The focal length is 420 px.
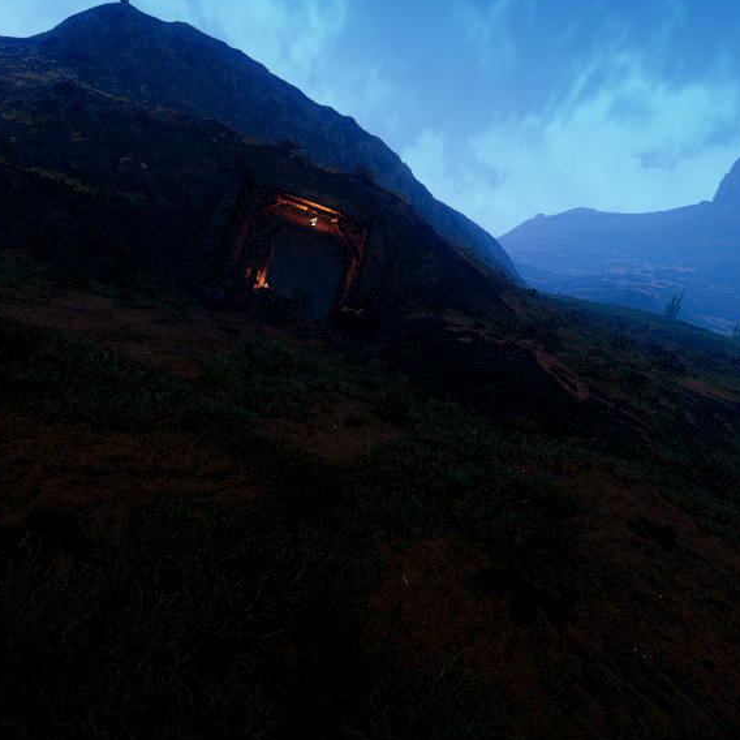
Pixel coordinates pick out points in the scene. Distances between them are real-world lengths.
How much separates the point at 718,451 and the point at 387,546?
11.4 metres

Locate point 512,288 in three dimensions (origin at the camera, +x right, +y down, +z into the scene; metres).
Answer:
(7.68, -4.36, 22.37)

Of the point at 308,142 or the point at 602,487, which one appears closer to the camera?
the point at 602,487

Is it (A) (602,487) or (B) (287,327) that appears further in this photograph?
(B) (287,327)

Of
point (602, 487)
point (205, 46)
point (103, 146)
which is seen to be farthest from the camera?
point (205, 46)

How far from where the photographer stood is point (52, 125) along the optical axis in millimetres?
17967

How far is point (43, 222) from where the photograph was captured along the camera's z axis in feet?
38.0

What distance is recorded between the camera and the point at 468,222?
73.4m

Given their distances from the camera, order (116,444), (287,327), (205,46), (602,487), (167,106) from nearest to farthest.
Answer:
(116,444) < (602,487) < (287,327) < (167,106) < (205,46)

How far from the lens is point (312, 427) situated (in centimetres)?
507

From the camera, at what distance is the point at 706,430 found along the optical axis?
11.3m

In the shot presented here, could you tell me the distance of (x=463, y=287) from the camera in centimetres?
1931

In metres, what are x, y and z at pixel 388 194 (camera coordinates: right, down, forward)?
(0.96, -8.81, 21.24)

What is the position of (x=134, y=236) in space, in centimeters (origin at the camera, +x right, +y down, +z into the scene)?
(-768, -436, 1397)

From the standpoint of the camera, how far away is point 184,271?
15958 mm

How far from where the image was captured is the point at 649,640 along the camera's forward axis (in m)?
2.63

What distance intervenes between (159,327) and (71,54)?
4002 cm

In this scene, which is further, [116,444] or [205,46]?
[205,46]

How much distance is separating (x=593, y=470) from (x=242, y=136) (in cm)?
2315

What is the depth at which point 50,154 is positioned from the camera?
1629 cm

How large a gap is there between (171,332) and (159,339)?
0.94 meters

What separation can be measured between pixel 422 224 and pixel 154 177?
11.9 m

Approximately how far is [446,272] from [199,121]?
14181mm
